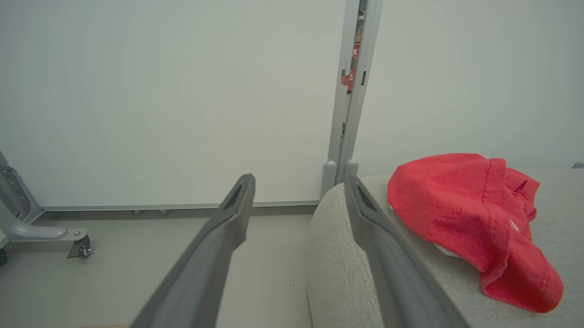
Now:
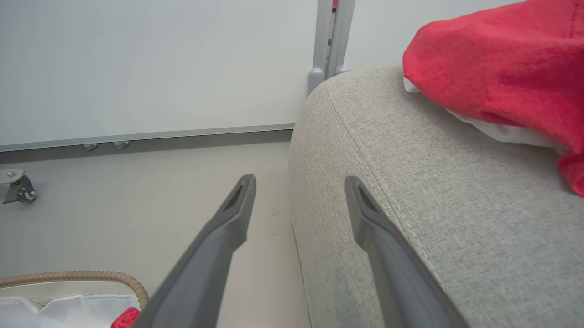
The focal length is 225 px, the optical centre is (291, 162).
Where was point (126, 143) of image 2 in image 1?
[168, 210]
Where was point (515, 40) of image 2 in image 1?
[442, 201]
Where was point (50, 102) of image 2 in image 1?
[120, 177]
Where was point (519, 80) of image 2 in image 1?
[444, 225]
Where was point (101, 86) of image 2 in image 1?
[163, 168]
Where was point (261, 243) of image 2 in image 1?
[280, 313]
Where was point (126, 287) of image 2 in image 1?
out of view
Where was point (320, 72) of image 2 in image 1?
[333, 163]
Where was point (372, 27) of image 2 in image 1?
[374, 133]
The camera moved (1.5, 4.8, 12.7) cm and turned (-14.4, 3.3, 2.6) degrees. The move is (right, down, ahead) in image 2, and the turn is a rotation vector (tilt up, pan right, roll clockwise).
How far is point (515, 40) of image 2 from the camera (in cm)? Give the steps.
Match in image 1: (442, 201)
Lens distortion: too large to triangulate
Depth ≈ 13.1 cm
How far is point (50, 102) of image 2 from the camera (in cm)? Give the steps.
Match in image 1: (120, 177)
Lens distortion: too large to triangulate
Depth ≈ 49.8 cm
